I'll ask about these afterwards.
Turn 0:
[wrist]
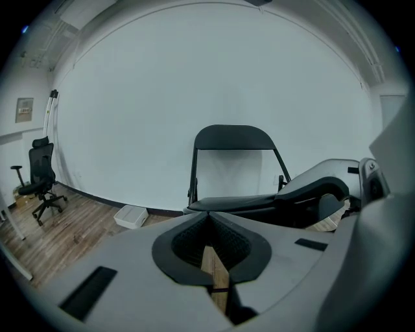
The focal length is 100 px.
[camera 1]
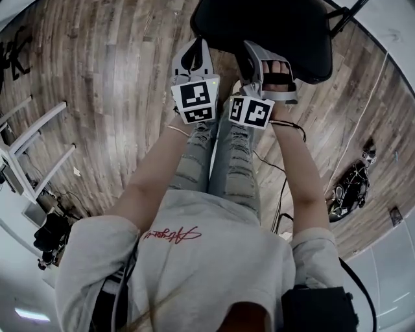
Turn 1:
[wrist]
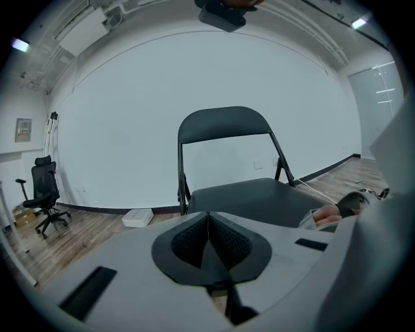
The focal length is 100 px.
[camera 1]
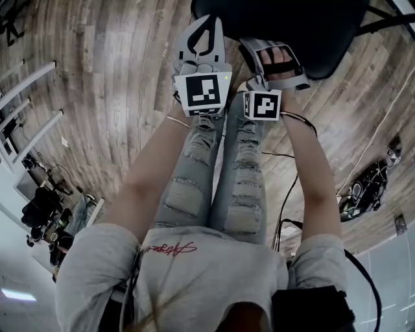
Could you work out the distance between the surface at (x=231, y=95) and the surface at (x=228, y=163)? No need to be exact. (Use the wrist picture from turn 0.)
Going straight from the surface at (x=231, y=95) to the surface at (x=228, y=163) covers 43 cm.
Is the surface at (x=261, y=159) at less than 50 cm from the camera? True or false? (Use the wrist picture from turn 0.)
false
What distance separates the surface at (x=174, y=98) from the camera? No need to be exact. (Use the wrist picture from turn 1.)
Seen from the camera, the surface at (x=174, y=98) lies at a depth of 73 cm.
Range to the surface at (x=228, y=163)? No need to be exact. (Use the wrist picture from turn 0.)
The distance between the lens and the surface at (x=228, y=163) is 63 cm.
